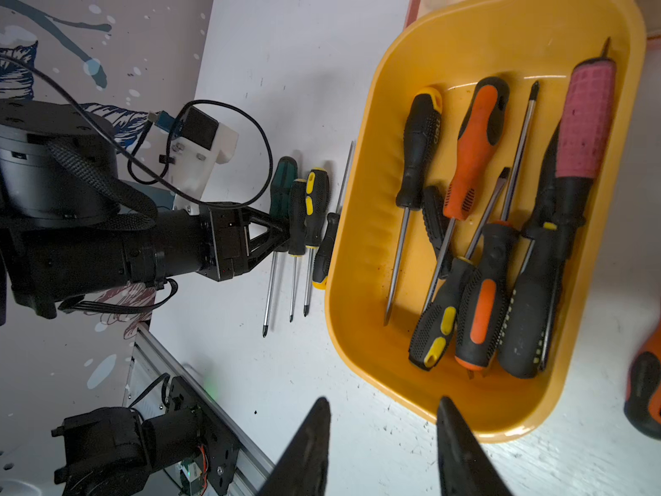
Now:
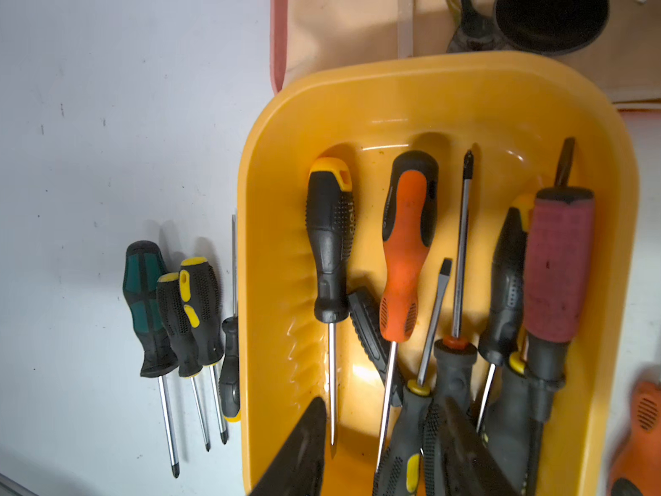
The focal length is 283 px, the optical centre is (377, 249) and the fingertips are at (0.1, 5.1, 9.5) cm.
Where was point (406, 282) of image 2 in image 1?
[470, 169]
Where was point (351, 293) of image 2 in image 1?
[426, 188]
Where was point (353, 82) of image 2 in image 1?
[457, 13]
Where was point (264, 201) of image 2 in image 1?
[379, 113]
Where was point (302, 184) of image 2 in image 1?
[407, 107]
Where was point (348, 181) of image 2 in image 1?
[440, 105]
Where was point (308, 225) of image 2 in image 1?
[406, 133]
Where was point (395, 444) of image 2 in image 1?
[438, 297]
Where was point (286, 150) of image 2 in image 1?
[401, 78]
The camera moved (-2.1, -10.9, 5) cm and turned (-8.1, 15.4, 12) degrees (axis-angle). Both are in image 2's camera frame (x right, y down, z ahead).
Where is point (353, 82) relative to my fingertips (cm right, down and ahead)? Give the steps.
Match in image 1: (457, 13)
Lens distortion: small, but non-square pixels can throw off triangulation
Depth by eye ≈ 11.8 cm
Right of the camera ≈ -1.0 cm
Down from the camera ≈ -6.5 cm
From the fingertips = (right, down, depth) − fingertips = (-1.0, -6.5, 11.8) − (0.1, 5.1, 9.5) = (-1.1, -11.6, 2.3) cm
Between the fingers? no
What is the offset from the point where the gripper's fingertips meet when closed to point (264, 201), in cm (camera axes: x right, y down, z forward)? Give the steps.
Match in image 1: (379, 113)
Lens distortion: small, but non-square pixels can throw off triangulation
Depth by eye ≈ 14.9 cm
Right of the camera = (x − centre x) × depth / focal length = (264 − 377) × 14.9 / 283 = -5.9 cm
Down from the camera = (y − centre y) × depth / focal length = (201 − 249) × 14.9 / 283 = -2.5 cm
From the fingertips = (right, down, depth) − fingertips = (-5.9, -2.5, 14.9) − (0.1, 5.1, 9.5) = (-6.0, -7.6, 5.4) cm
Between the fingers? no
